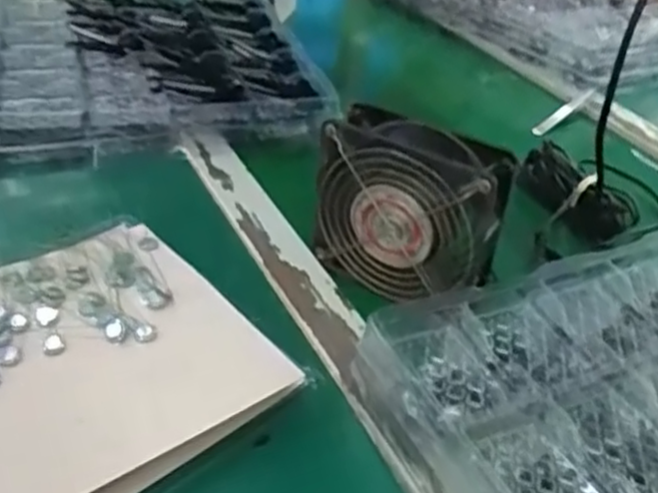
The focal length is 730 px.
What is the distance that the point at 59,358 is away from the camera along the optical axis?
403 millimetres

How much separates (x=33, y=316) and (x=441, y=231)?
9.92 inches

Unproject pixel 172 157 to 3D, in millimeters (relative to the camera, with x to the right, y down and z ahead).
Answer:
(-133, -76, 624)

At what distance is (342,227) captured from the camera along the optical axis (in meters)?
0.513

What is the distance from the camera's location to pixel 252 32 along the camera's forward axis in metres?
0.807

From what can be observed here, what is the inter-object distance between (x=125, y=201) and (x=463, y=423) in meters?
0.368

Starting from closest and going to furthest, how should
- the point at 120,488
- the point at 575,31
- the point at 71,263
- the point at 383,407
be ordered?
1. the point at 120,488
2. the point at 383,407
3. the point at 71,263
4. the point at 575,31

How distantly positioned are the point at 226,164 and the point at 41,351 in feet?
0.886

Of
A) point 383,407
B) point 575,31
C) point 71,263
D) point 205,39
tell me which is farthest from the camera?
point 575,31

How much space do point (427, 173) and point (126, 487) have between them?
244mm

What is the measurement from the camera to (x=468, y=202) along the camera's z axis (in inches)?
17.57

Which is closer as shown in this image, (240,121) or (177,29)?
(240,121)

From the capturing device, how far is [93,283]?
0.449 metres

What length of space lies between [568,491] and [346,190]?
0.234 m

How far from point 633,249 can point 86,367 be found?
14.09 inches

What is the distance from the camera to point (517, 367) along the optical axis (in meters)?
0.401

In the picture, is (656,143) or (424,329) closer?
(424,329)

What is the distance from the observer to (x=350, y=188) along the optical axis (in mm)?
488

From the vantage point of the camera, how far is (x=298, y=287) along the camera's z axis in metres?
0.501

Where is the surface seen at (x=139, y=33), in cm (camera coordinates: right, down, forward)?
(-19.5, -21.9, 75.2)

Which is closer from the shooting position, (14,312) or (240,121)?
(14,312)

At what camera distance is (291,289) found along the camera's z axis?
19.74 inches

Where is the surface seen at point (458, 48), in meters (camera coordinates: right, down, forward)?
(0.190, -0.291, 1.079)
